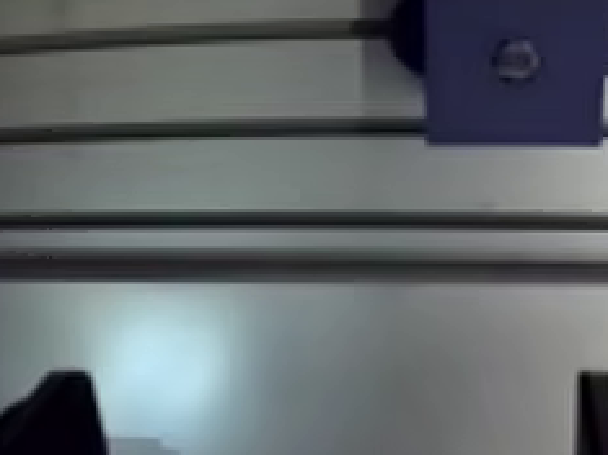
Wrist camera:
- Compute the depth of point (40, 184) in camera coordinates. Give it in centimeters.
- I'd say 54.0cm.
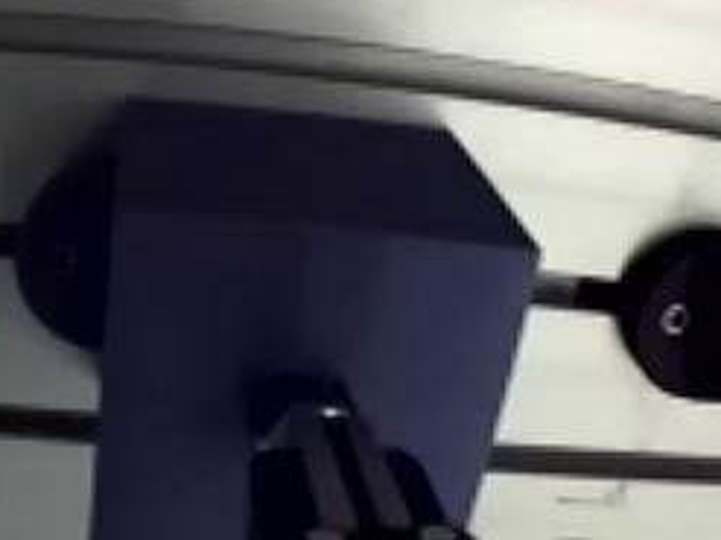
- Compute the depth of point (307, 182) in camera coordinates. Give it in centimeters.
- I'd say 20.8cm.
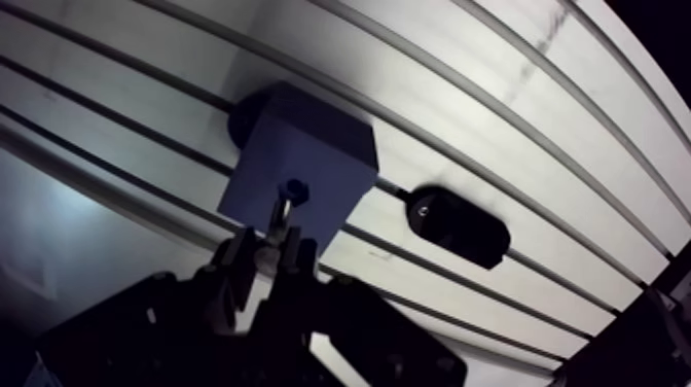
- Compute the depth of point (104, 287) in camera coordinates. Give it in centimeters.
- I'd say 36.5cm.
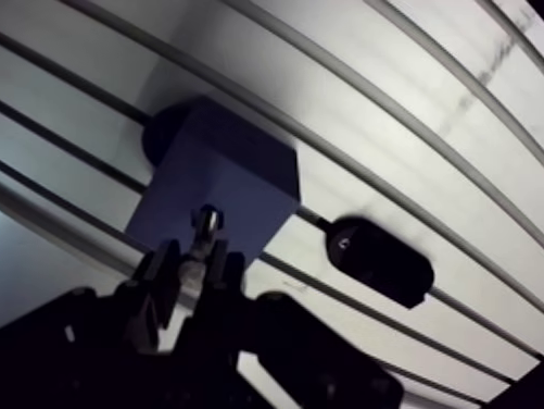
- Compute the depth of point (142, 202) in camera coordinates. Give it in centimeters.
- I'd say 22.2cm.
